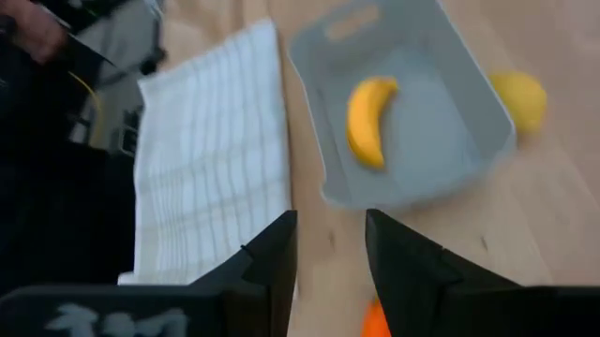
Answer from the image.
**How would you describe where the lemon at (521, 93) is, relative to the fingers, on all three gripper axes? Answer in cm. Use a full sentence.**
The gripper-frame move from the fingertips to the lemon at (521, 93) is 16.0 cm right, 3.0 cm up and 14.5 cm forward.

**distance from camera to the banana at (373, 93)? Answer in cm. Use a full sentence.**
The banana at (373, 93) sits 30.0 cm from the camera.

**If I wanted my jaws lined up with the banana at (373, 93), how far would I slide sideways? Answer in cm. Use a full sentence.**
The horizontal offset in the image from the tool tip to the banana at (373, 93) is 6.0 cm right.

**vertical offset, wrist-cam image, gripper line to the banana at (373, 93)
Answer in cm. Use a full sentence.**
The gripper-frame vertical offset from the gripper line to the banana at (373, 93) comes out to 2.2 cm up.

